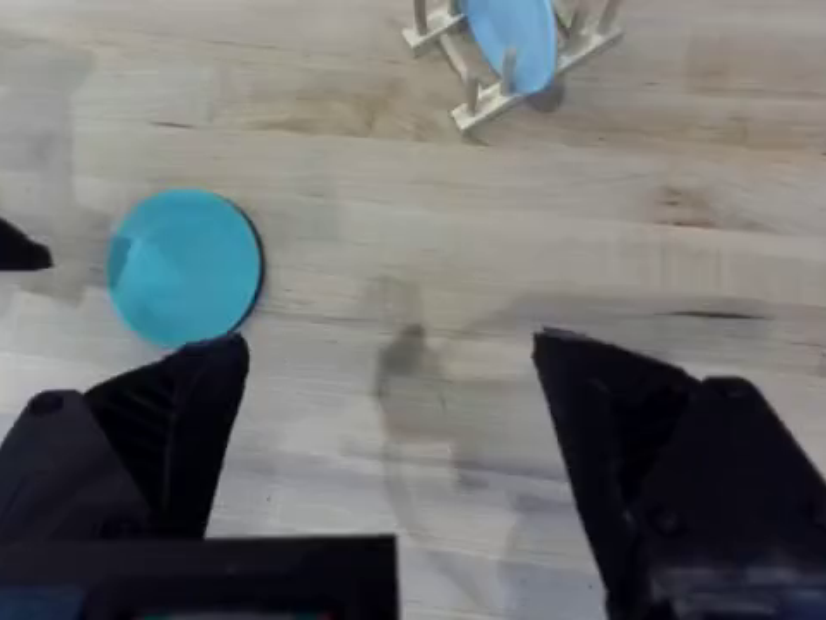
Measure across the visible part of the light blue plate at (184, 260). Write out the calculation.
True size: about 11.6 cm
Edge pixels: (109, 268), (262, 268)
Size in pixels = 262 - 109 = 153 px
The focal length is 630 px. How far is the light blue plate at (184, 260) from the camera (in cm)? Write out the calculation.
Distance from the camera = focal length * true size / size in pixels = 630 * 11.6 / 153 = 47.8 cm
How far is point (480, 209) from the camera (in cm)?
44.0
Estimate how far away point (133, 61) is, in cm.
47.5
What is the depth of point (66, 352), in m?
0.468
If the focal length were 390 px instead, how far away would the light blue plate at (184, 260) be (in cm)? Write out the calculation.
Distance from the camera = focal length * true size / size in pixels = 390 * 11.6 / 153 = 29.6 cm
